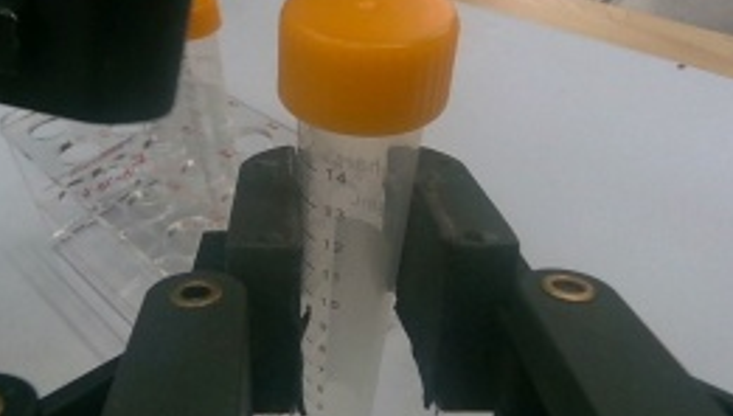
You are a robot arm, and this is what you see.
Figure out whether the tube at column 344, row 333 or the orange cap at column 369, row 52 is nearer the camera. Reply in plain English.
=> For the orange cap at column 369, row 52 versus the tube at column 344, row 333, closer to the camera is the orange cap.
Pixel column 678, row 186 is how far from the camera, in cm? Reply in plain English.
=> Seen from the camera, pixel column 678, row 186 lies at a depth of 32.3 cm.
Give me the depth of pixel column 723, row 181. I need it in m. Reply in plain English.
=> Pixel column 723, row 181 appears at a camera distance of 0.327 m.
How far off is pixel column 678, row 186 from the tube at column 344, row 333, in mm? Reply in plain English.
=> Measured in 3D, the distance from the tube at column 344, row 333 to pixel column 678, row 186 is 276 mm.
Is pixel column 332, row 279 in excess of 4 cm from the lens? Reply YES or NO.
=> YES
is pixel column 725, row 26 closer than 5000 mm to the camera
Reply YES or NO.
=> YES
